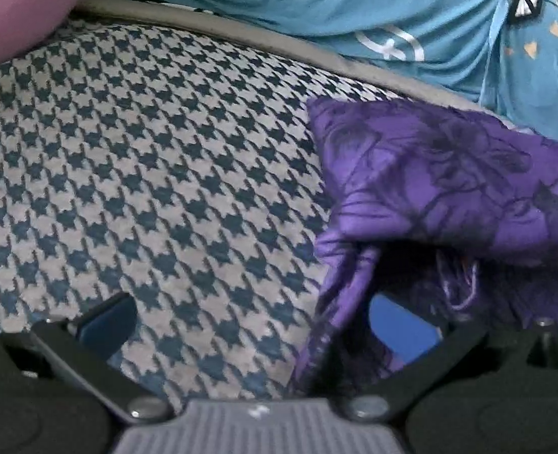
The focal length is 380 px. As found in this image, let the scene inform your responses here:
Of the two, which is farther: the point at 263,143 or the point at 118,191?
the point at 263,143

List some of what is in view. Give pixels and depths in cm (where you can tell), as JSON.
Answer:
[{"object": "purple garment", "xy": [477, 184]}, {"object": "houndstooth bed cover", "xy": [99, 174], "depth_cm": 22.8}]

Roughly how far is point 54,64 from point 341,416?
1.084 ft

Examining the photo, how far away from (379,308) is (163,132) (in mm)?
199

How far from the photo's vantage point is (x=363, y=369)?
0.182 meters

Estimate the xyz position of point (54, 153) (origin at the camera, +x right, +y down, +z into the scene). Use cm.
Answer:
(-15.9, -5.1, 22.8)

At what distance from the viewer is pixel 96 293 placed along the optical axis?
18.6 cm

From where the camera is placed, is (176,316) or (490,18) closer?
(176,316)

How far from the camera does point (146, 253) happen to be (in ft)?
0.678

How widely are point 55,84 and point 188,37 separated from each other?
0.140 m

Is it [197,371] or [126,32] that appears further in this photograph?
[126,32]

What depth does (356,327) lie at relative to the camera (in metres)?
0.190

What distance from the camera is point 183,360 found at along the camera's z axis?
0.586ft

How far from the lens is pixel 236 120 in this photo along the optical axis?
277mm

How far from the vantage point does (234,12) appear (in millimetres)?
349

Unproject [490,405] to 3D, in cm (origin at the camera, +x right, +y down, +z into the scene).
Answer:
(3.9, 3.3, 5.6)

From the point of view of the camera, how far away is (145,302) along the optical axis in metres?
0.191

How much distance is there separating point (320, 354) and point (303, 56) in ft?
0.935
